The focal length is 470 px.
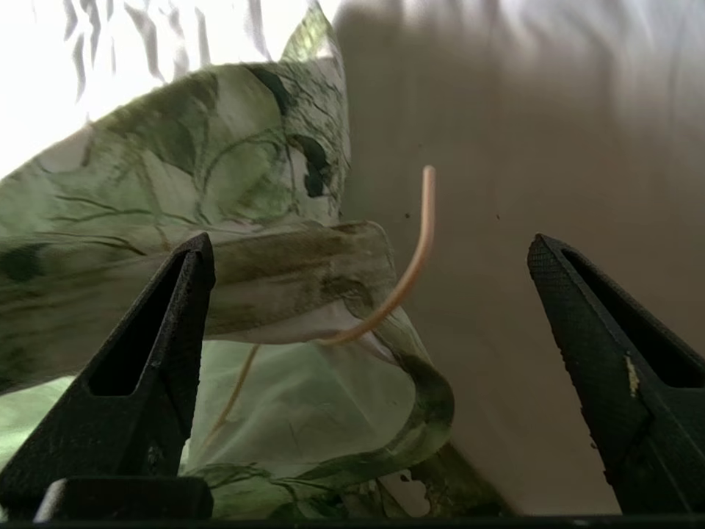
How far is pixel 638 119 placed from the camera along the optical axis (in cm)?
24.0

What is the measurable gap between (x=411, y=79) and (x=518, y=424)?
9.25 inches

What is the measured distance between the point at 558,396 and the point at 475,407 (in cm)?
5.6

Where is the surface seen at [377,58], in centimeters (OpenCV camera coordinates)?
(1.6, -13.6, 31.3)

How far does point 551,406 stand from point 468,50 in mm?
224

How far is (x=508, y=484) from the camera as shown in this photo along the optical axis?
326mm

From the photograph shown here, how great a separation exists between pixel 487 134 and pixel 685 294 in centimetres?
13.6

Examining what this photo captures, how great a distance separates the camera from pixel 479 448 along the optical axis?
33.2 cm

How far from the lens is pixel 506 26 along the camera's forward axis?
270 mm

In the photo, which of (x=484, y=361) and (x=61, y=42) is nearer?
(x=484, y=361)

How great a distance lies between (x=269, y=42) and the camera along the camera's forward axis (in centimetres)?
36.3

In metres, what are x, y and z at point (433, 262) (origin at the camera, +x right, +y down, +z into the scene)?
(0.052, -0.001, 0.308)

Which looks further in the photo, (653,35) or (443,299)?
(443,299)

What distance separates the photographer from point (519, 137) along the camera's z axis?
0.274 m

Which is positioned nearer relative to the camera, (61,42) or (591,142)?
(591,142)

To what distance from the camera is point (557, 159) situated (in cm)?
26.5

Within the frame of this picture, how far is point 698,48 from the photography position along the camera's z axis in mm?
224
